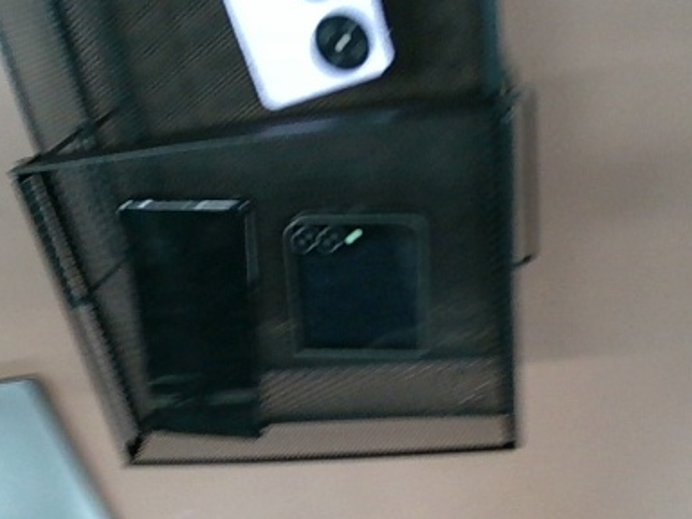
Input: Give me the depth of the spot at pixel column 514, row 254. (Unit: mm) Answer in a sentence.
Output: It's roughly 361 millimeters from the lens.
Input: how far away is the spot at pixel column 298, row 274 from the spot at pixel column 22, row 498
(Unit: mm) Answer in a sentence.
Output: My estimate is 473 millimeters.
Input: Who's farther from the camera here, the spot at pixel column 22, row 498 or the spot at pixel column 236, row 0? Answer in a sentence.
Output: That's the spot at pixel column 22, row 498.
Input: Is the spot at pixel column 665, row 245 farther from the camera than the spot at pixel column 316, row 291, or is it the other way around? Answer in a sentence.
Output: The spot at pixel column 665, row 245 is further.
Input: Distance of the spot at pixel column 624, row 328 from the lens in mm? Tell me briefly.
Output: Around 532 millimeters.
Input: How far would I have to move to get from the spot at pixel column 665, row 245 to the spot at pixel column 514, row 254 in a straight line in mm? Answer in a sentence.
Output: They're about 198 millimeters apart.
